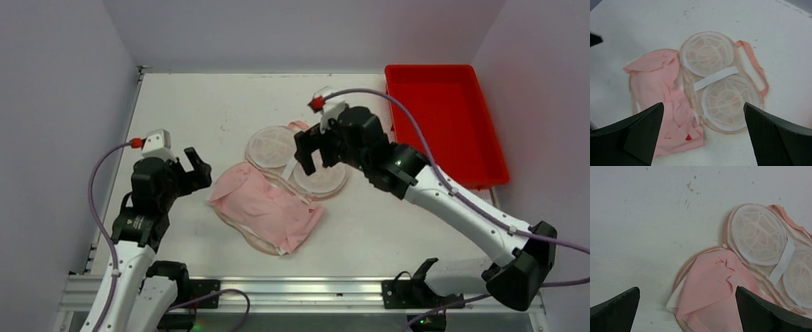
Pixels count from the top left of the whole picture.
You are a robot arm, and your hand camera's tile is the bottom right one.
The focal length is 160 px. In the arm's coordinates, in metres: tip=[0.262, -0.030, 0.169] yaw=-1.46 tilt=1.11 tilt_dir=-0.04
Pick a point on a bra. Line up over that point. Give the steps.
Bra: pixel (688, 294)
Going straight down, the gripper lands at: (667, 295)
Offset right in the image ~ 0.028 m
Offset up in the image ~ 0.001 m
Image right, in the arm's axes = (cos(yaw), sin(yaw)) = (cos(-1.46), sin(-1.46)) = (0.111, -0.994)
Image up, in the arm's axes = (-sin(yaw), cos(yaw)) = (0.994, 0.111)
Move = offset right * image right + offset up * image up = 0.028 * (0.111, -0.994) + 0.001 * (0.994, 0.111) = (0.004, -0.028) m
Goal = tip + move = (0.262, -0.030) + (0.004, -0.028) = (0.266, -0.058) m
Distance to move = sqrt(0.004**2 + (-0.028)**2) = 0.028 m
Already lined up (within 0.02 m)? 0.028 >= 0.02, so no
